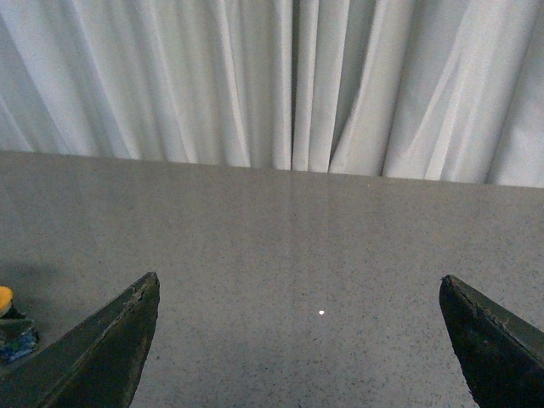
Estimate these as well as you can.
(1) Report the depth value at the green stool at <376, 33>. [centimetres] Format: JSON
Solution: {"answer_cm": null}
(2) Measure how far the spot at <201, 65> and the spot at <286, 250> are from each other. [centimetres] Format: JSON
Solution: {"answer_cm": 39.5}
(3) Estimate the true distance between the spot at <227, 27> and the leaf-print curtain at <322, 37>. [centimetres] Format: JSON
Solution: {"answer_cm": null}
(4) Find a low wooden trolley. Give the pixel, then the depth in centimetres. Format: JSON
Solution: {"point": null, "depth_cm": null}
